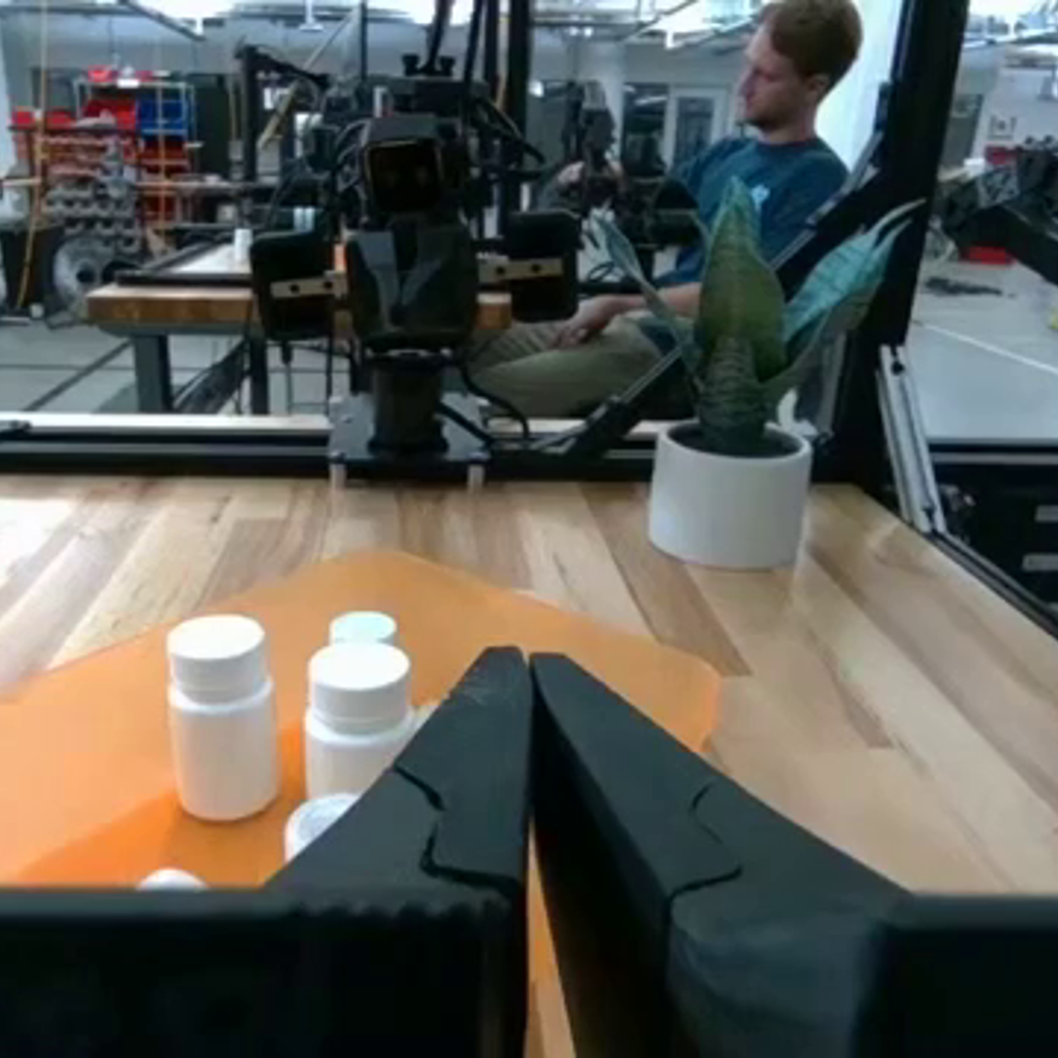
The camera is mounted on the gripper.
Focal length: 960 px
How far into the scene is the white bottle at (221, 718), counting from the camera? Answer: Depth: 356 mm.
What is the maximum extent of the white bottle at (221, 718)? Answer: About 79 mm.
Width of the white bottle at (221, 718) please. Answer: Around 39 mm, I'd say.
